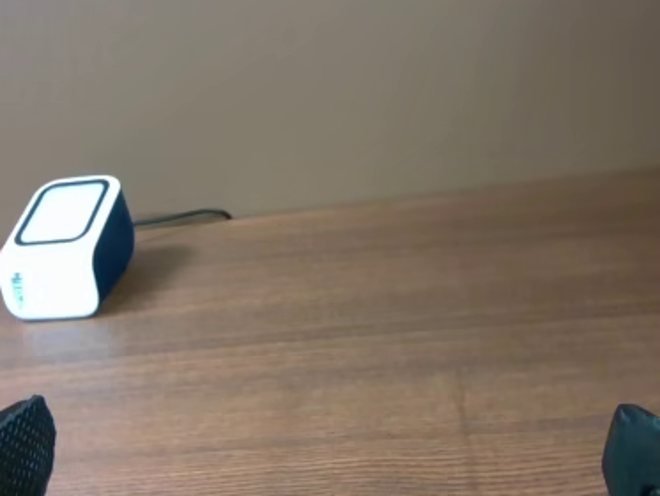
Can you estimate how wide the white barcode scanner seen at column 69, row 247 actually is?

11.3 cm.

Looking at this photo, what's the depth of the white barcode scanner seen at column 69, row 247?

48.2 cm.

